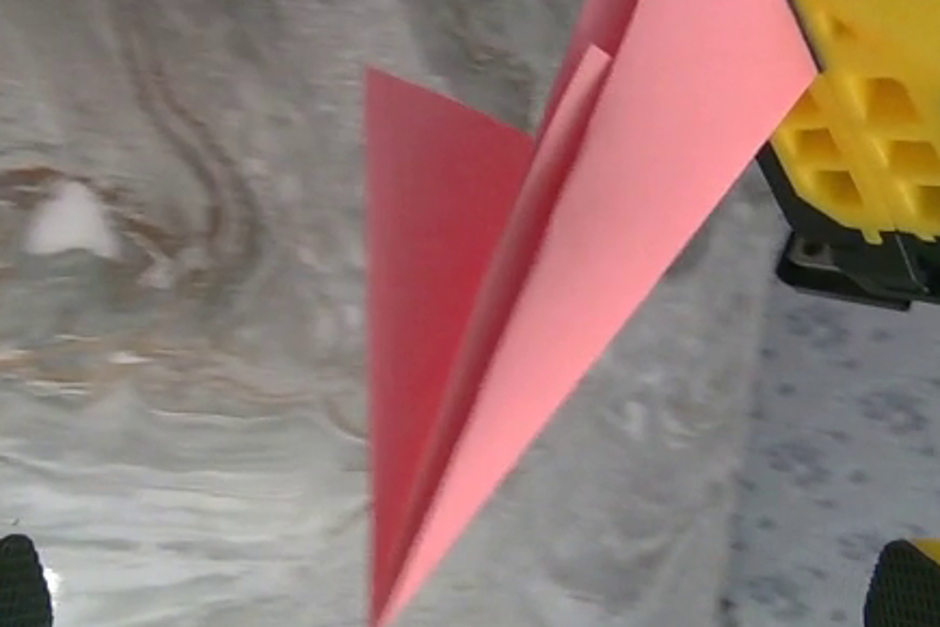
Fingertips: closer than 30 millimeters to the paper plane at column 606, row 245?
No.

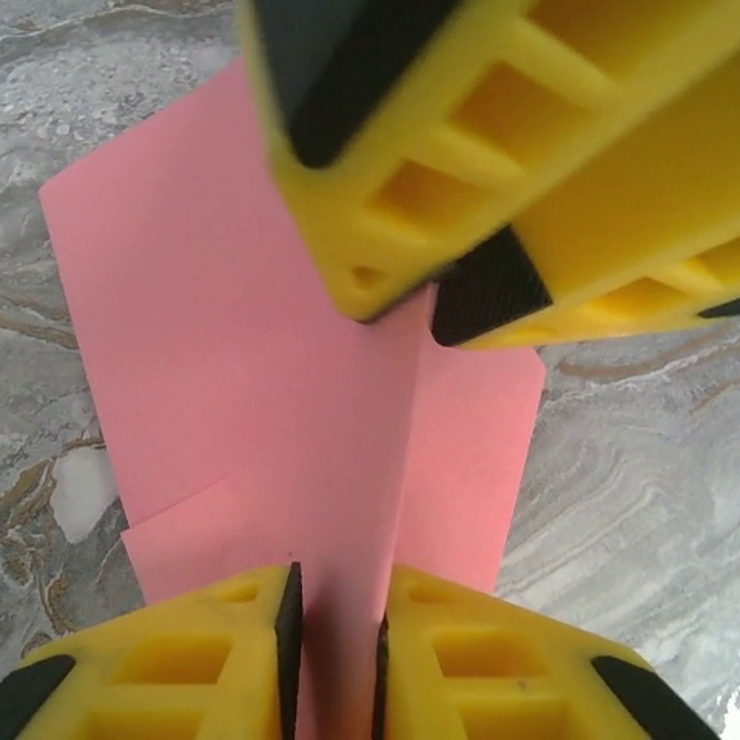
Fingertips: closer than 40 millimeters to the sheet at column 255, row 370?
No.

